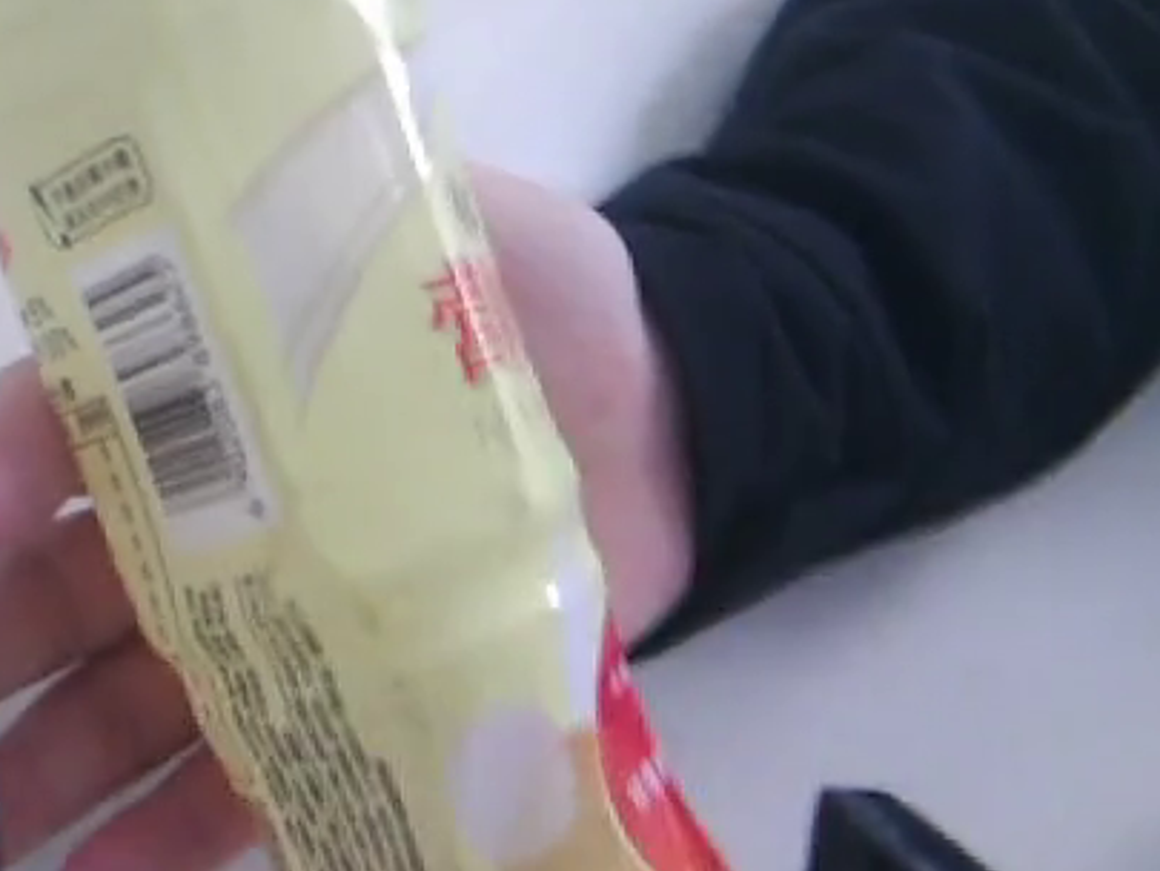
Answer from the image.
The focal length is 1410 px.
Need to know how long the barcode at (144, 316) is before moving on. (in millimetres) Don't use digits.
Twenty-three millimetres
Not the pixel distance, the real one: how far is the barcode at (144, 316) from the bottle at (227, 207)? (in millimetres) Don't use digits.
Thirteen millimetres
